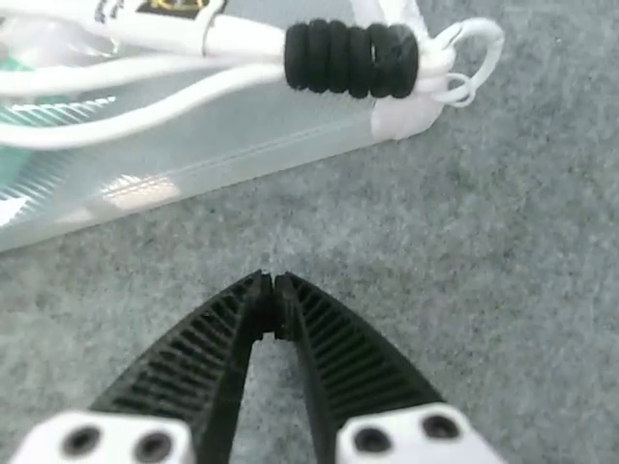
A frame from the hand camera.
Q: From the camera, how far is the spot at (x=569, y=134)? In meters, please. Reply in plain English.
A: In camera coordinates, the spot at (x=569, y=134) has a depth of 0.151 m.
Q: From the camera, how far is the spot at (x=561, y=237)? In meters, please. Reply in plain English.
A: In camera coordinates, the spot at (x=561, y=237) has a depth of 0.146 m.
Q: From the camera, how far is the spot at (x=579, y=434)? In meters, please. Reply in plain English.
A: In camera coordinates, the spot at (x=579, y=434) has a depth of 0.138 m.
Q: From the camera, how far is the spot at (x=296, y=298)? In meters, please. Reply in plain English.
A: In camera coordinates, the spot at (x=296, y=298) has a depth of 0.119 m.
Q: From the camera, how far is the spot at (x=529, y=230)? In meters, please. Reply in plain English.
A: In camera coordinates, the spot at (x=529, y=230) has a depth of 0.145 m.
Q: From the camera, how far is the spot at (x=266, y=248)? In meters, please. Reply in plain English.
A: In camera coordinates, the spot at (x=266, y=248) has a depth of 0.141 m.
